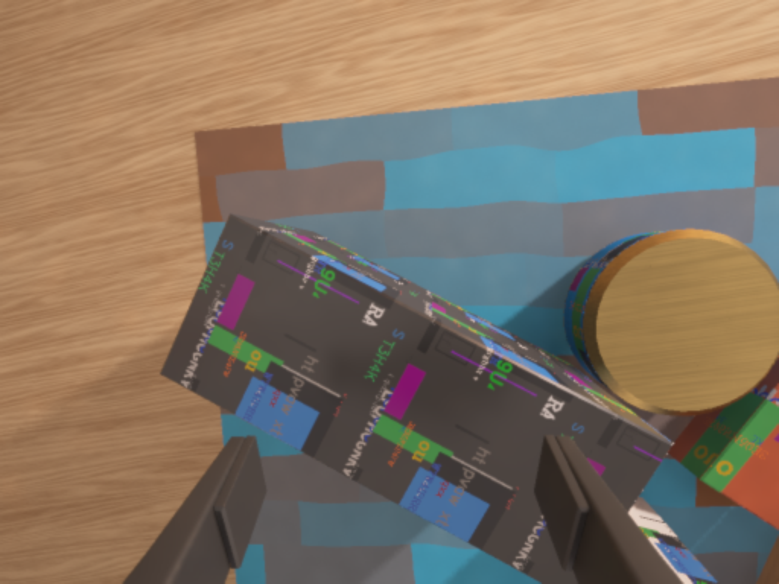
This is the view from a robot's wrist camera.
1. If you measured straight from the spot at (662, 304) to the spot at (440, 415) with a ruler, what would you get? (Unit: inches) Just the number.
5
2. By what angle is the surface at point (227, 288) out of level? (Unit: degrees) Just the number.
0
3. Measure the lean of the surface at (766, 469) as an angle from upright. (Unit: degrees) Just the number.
90
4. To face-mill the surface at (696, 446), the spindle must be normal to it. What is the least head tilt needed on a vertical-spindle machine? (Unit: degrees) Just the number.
90
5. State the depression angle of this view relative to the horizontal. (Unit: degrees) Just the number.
82
